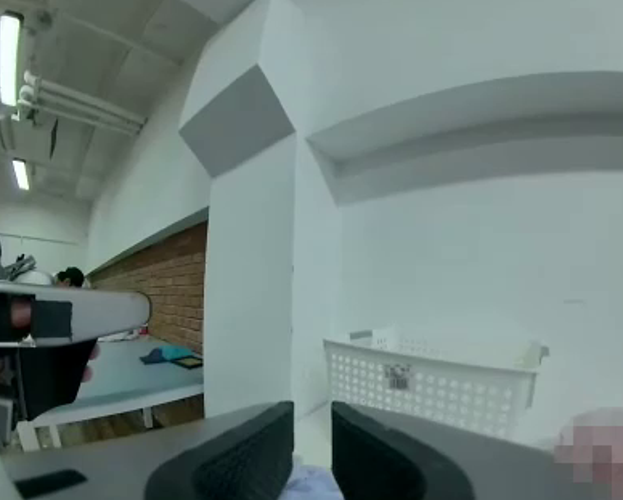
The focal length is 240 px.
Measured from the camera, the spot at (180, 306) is 125.6 cm away.
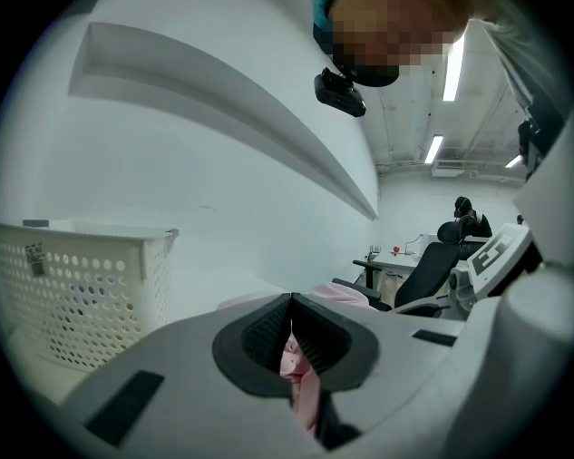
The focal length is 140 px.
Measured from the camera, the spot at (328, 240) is 115.4 cm away.
